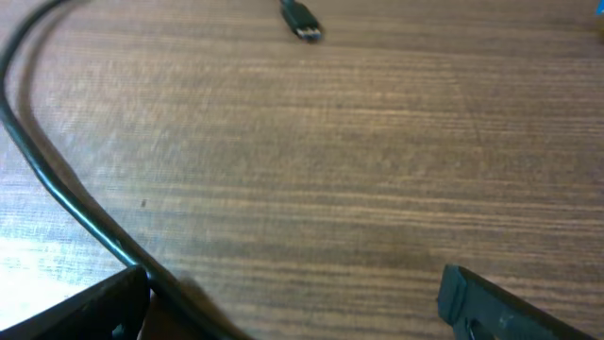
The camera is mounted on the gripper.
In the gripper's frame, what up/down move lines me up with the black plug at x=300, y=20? Up 76mm.
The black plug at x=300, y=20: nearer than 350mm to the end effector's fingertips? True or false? True.
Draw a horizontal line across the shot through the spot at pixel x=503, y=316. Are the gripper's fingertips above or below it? Above.
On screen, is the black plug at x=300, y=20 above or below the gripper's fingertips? Above.
